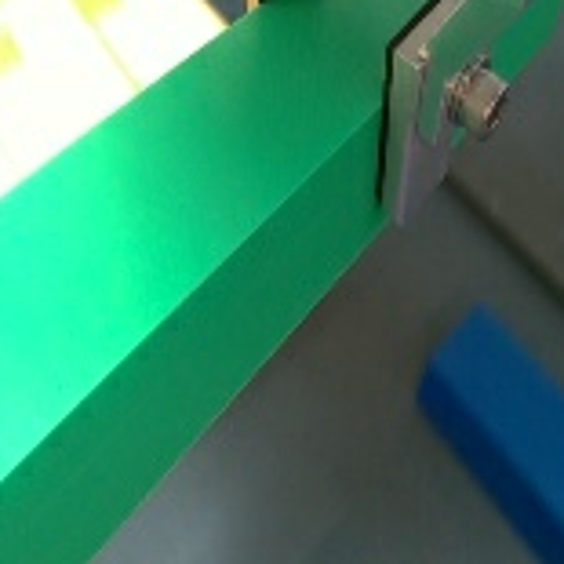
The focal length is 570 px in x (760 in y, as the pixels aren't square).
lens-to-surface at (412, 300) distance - 32.0 centimetres
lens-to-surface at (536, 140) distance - 31.4 centimetres
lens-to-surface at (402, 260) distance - 33.1 centimetres
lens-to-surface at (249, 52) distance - 14.1 centimetres
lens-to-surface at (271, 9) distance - 15.1 centimetres
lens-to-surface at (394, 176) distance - 13.7 centimetres
